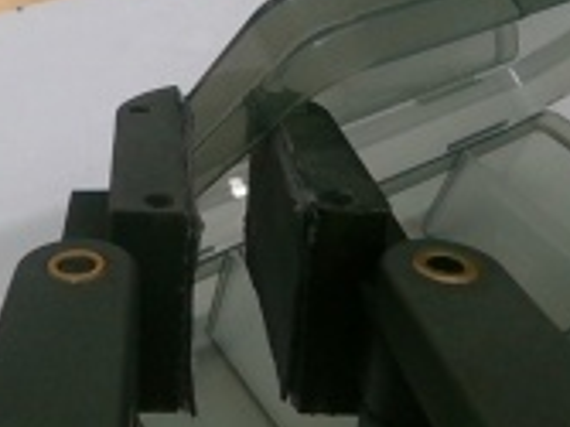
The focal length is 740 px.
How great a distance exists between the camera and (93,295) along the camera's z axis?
68mm

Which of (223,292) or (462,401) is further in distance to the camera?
(223,292)

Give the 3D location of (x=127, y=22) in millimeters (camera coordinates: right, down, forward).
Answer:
(-75, -92, 344)

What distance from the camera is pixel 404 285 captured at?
75mm

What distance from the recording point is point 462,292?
0.075 metres

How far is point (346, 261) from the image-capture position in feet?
0.267

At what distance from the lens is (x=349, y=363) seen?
0.274 ft

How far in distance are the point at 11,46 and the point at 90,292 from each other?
0.277 metres

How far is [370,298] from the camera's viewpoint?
0.265ft

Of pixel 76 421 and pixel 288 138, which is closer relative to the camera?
pixel 76 421

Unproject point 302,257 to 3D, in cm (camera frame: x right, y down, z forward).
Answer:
(0.1, 0.5, 8.1)

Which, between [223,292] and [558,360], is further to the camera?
[223,292]

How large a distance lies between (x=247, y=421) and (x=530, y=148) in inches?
5.49

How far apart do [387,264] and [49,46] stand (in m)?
0.278

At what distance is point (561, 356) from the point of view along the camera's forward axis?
6.7 cm

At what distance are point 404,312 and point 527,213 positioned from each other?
18.9 centimetres

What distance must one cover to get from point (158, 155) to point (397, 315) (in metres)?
0.036

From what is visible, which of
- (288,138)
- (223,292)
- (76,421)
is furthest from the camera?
(223,292)

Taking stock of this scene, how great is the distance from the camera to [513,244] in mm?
246

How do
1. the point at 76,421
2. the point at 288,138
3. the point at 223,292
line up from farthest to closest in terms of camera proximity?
1. the point at 223,292
2. the point at 288,138
3. the point at 76,421

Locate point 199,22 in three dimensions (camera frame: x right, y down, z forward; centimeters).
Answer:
(-4.2, -9.4, 35.7)

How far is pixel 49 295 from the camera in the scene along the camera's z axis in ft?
0.221

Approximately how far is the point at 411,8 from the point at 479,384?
0.172ft
